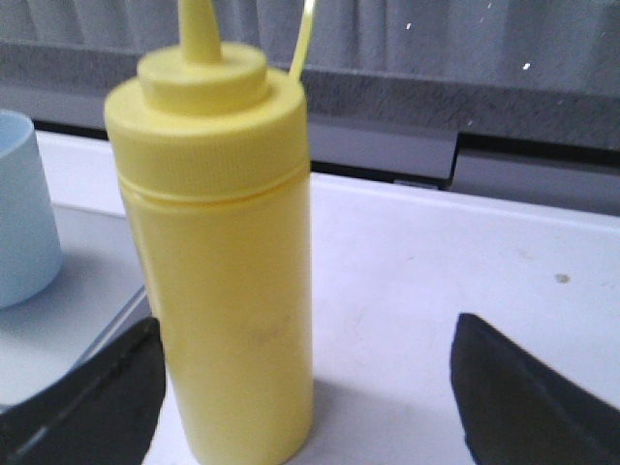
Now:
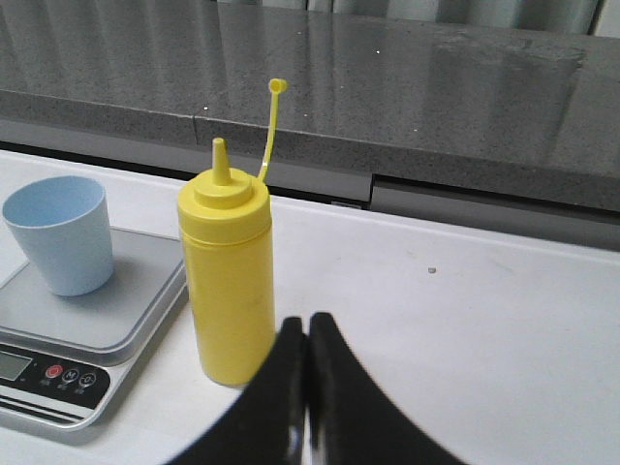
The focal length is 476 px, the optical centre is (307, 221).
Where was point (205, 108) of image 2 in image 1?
hidden
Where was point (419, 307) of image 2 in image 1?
[557, 338]
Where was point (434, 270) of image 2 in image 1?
[566, 279]
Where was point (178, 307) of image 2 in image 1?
hidden
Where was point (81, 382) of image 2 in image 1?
out of view
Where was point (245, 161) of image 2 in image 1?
hidden
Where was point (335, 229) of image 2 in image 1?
[403, 215]
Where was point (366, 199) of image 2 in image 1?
[446, 175]
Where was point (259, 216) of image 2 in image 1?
[284, 138]
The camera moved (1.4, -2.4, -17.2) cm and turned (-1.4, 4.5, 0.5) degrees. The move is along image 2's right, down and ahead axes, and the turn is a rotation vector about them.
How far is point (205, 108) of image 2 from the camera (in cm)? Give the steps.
In image 1: hidden, so can't triangulate
Depth ≈ 59.9 cm
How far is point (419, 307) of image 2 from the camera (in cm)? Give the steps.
In image 1: (557, 338)
Lens distortion: small
With the camera's turn undone = (557, 338) rotated by (1.4, -4.5, -0.5) degrees = (511, 320)
Disparity in x = 511 - 419 = 92 px
Pixels from centre = 511 - 307 = 204 px
Depth = (focal length × move right - pixels from centre × move ahead) / disparity = (476 × 1.4 - 204 × (-17.2)) / 92 = (666.4 - (-3508.8)) / 92 = 4175.2 / 92 = 45.4 cm
